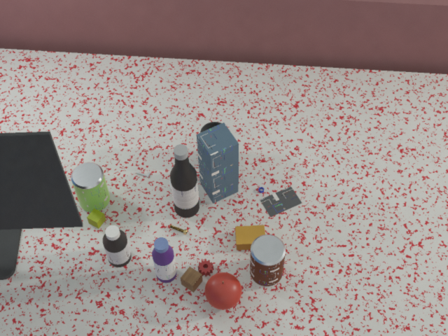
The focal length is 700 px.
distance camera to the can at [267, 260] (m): 1.46
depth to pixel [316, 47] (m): 1.89
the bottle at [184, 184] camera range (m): 1.53
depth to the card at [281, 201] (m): 1.67
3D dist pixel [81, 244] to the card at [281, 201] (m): 0.48
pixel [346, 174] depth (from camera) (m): 1.71
